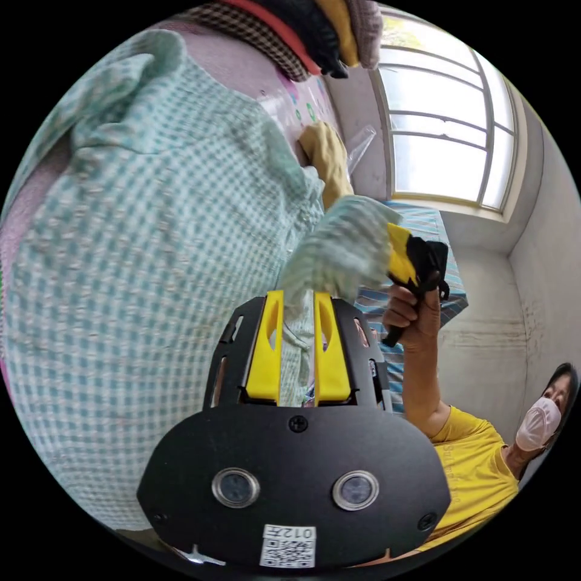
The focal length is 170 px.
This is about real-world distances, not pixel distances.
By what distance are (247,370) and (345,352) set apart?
0.046m

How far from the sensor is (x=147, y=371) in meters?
0.114

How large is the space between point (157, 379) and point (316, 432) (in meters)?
0.164

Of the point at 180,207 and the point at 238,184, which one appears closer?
the point at 180,207

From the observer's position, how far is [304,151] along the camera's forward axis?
1.300 feet

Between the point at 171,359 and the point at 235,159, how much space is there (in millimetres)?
259

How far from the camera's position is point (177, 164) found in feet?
0.366

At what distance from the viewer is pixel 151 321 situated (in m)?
0.120

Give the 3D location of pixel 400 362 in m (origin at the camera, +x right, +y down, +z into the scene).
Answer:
(0.801, 0.502, 1.070)

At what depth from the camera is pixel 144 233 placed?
10.4 cm

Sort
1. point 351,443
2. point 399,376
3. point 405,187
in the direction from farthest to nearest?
1. point 405,187
2. point 399,376
3. point 351,443

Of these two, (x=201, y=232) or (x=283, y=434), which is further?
(x=201, y=232)

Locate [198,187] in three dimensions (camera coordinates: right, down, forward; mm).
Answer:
(-102, -117, 145)

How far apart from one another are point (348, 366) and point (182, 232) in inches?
6.98

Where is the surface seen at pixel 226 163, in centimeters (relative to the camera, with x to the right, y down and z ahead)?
(-8.7, -17.1, 17.1)

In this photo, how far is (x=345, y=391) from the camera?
0.204 feet

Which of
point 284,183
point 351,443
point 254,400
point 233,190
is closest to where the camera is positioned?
point 351,443

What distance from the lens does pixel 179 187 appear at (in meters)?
0.124

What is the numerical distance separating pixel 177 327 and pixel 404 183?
2.629 metres

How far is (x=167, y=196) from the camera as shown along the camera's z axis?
4.49 inches

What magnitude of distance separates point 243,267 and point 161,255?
120 millimetres

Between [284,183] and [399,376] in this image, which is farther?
[399,376]

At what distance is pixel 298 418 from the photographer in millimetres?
49
